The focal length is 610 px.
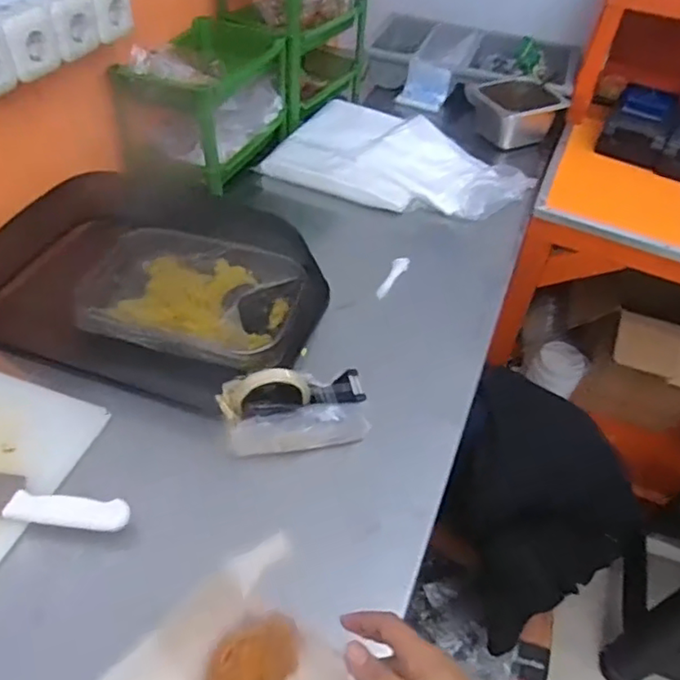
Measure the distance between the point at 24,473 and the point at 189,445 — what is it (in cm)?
19.0

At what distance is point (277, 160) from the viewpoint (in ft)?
4.06

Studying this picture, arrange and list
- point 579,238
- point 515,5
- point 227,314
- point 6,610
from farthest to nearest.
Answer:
point 515,5 → point 579,238 → point 227,314 → point 6,610

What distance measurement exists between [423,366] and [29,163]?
2.691ft

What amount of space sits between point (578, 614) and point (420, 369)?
27.60 inches

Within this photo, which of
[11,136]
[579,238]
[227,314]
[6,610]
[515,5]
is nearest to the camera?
[6,610]

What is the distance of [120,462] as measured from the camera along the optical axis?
737 millimetres

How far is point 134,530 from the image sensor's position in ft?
2.32

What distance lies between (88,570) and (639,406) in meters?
1.41

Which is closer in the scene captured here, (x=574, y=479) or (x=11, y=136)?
(x=11, y=136)

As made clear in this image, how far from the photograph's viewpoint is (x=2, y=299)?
32.77 inches

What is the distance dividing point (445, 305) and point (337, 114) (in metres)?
0.51

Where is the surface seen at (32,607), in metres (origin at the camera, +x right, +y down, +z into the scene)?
(-0.326, 0.284, 0.641)

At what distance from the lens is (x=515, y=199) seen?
1.13 meters

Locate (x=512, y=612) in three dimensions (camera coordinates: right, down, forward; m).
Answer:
(0.398, 0.627, 1.387)

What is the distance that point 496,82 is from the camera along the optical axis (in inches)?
56.80

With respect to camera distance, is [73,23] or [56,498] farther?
[73,23]

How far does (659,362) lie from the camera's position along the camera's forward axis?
1.48 m

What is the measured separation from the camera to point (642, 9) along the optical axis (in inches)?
53.06

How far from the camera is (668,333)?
1417mm

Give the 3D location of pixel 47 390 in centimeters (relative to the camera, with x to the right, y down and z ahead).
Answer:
(-38.6, 6.7, 80.2)

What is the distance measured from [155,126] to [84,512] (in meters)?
0.71
